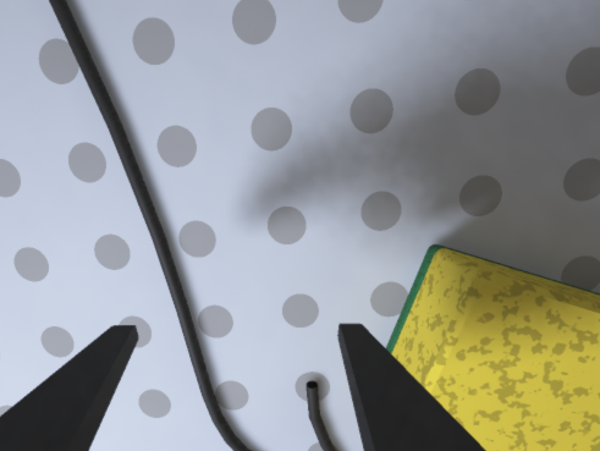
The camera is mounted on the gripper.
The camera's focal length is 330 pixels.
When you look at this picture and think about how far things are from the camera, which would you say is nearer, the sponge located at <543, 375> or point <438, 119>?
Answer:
The sponge located at <543, 375> is the nearer one.
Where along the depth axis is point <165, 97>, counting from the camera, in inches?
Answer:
It's 4.9 inches away.
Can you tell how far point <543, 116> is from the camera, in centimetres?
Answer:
13.0 centimetres, roughly.
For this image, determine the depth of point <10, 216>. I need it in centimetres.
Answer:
Close to 13.1 centimetres.
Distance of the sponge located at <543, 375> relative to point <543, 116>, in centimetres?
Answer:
approx 9.1 centimetres
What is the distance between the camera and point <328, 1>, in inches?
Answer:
Roughly 4.8 inches.
